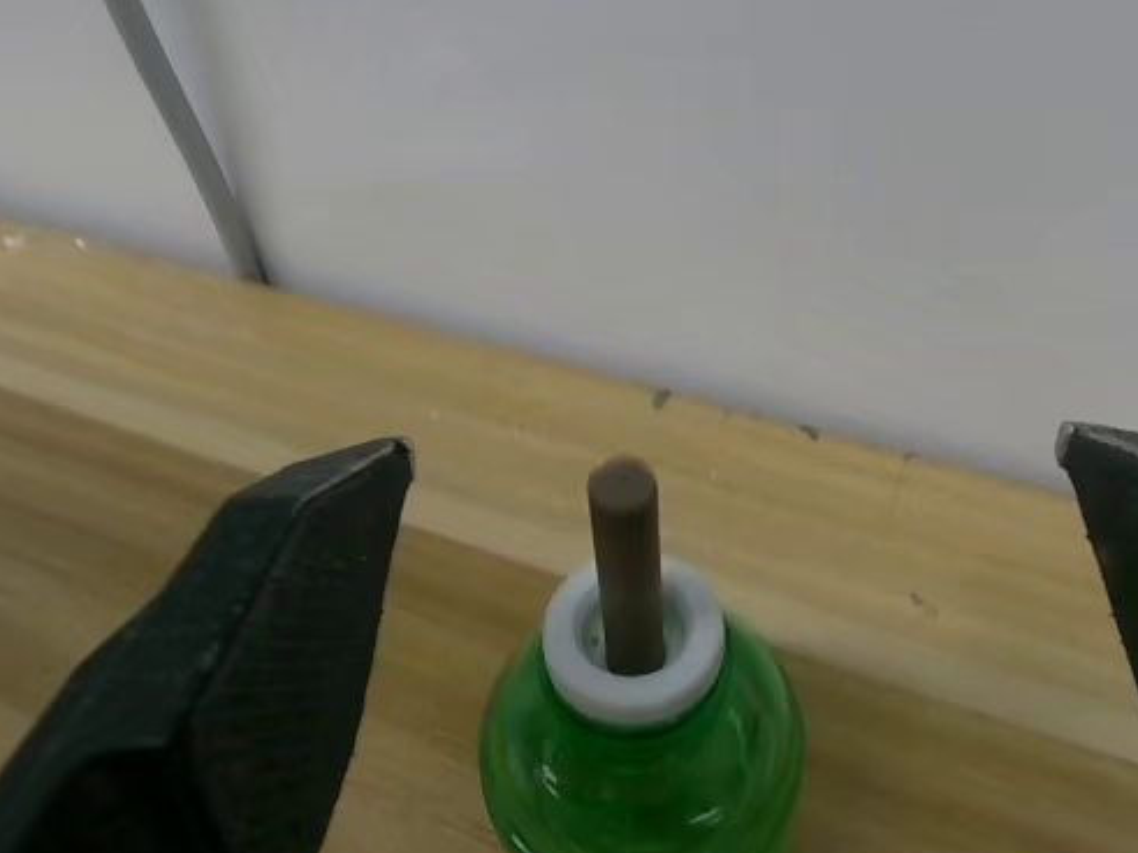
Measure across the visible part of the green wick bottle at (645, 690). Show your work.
True size ≈ 4.0 cm
Opposite edges: (494, 690), (791, 690)
Apparent size = 791 - 494 = 297 px
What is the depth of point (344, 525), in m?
0.08
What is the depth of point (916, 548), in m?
0.18
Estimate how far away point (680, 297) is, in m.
0.20
